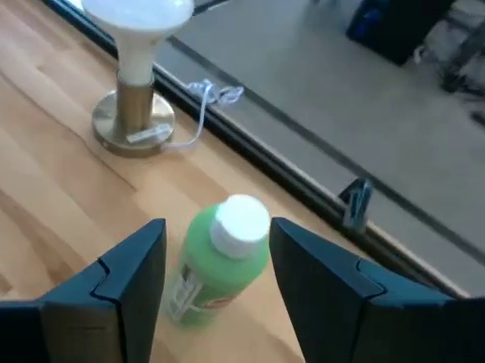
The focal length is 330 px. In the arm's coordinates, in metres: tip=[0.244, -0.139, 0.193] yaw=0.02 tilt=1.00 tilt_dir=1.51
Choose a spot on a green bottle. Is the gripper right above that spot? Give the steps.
Green bottle: at (221, 264)
Spot straight below the gripper: (175, 346)
Error right in the image ≈ 0.012 m
Error up in the image ≈ 0.018 m
Image right, in the arm's axes = (cos(yaw), sin(yaw)) = (cos(0.02), sin(0.02)) = (1.000, 0.020)
Image up, in the arm's axes = (-sin(yaw), cos(yaw)) = (-0.020, 1.000)
Move = error right · image right + error up · image up = 0.012 · (1.000, 0.020) + 0.018 · (-0.020, 1.000) = (0.012, 0.018) m
Goal = tip + move = (0.244, -0.139) + (0.012, 0.018) = (0.256, -0.121) m
Distance to move = √(0.012² + 0.018²) = 0.022 m
Lined up (within 0.02 m)? 0.022 ≥ 0.02, so no
